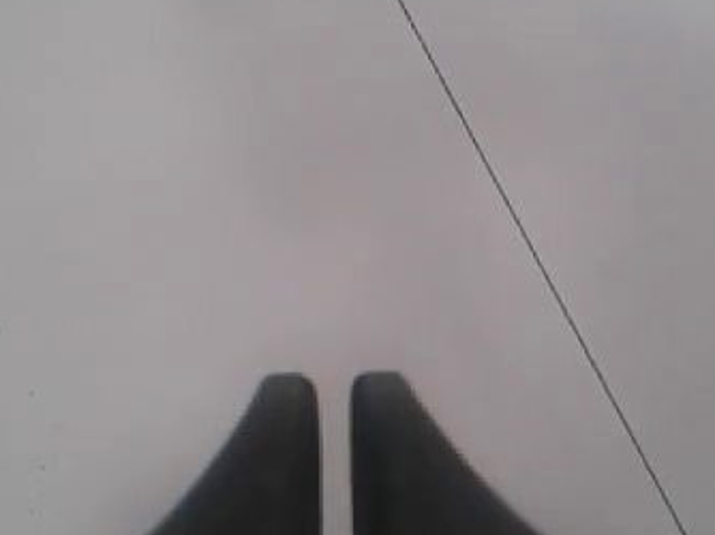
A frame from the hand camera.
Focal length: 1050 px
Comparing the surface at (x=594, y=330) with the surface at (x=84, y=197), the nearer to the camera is the surface at (x=84, y=197).
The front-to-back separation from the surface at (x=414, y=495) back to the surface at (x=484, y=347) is 674 millimeters.
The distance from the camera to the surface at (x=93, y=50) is 621 millimeters.
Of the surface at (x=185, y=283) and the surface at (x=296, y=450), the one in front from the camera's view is the surface at (x=296, y=450).
